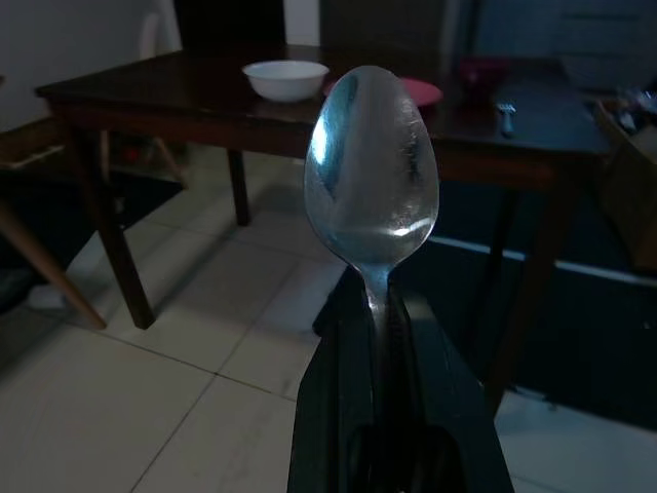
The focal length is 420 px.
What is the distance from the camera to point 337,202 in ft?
0.380

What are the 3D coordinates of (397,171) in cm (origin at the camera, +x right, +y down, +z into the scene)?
(1.9, -1.9, 11.5)

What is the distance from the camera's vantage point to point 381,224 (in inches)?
4.45

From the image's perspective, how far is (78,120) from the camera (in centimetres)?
85.0

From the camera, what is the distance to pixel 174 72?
3.062ft

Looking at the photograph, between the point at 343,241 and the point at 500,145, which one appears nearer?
the point at 343,241

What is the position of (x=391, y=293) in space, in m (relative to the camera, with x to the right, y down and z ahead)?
(0.015, 0.012, 0.098)

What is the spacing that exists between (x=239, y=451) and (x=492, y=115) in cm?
82.2

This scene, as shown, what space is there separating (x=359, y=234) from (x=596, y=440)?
1.054 metres

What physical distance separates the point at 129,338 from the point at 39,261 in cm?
31.1

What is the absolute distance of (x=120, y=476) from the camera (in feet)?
2.771

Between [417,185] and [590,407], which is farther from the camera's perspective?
[590,407]

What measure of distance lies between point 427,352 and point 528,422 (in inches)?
40.46

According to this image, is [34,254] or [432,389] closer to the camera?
[432,389]

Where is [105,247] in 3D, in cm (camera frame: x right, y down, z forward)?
(-54.9, 1.6, 101.1)

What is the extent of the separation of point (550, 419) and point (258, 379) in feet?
2.248

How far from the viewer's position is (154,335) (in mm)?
1150

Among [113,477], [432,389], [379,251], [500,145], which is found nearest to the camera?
[432,389]

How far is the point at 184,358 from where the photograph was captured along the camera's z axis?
108.0 cm

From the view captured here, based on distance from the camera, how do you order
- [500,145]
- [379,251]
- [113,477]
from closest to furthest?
[379,251]
[500,145]
[113,477]

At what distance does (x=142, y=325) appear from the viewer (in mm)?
1154

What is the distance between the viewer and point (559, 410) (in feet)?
3.113
